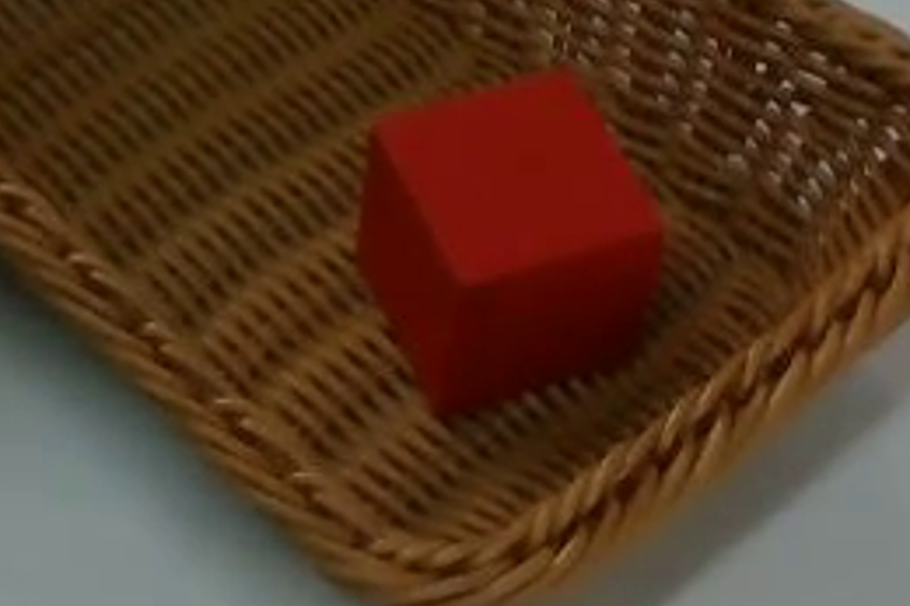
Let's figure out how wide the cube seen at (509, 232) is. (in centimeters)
Approx. 6.9 centimeters
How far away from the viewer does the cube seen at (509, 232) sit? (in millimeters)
Approx. 446 millimeters
